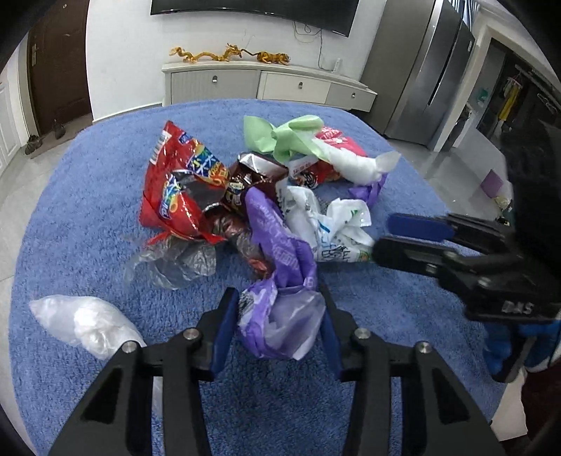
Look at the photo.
### Is the spot at (213,280) nearer to the point the photo was taken from than the spot at (194,85)? Reply YES or NO.
YES

### How far does the camera sit from the spot at (191,324)? Answer in cm. Reply in plain English.
About 12 cm from the camera.

### The spot at (272,182) — depth? Answer in cm. Reply in plain English.
I'd estimate 12 cm.

### Quick one: depth of the spot at (259,239)? Answer in cm. Reply in plain English.
I'd say 11 cm.

### distance the spot at (272,182) and the spot at (259,239)
Answer in cm. Reply in plain English.
Just about 4 cm.

### Does the spot at (146,128) fall at a range of less than 20 cm from the camera? Reply YES or NO.
NO

